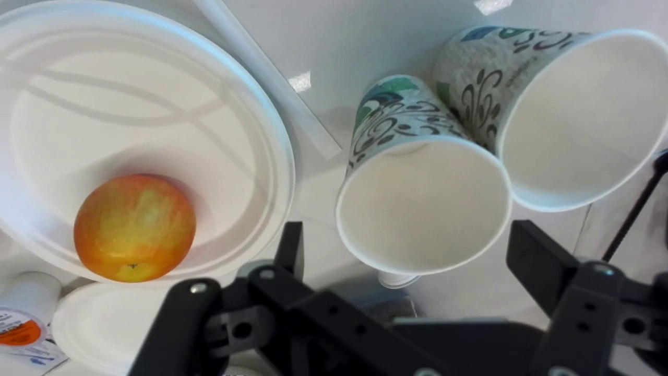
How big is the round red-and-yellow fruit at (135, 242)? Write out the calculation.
Real size ≈ 7.8 cm
Edge pixels: (135, 174), (135, 282)
Size in pixels = 282 - 174 = 108 px
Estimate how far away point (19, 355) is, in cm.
37.2
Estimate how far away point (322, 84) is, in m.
0.26
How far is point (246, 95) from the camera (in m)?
0.25
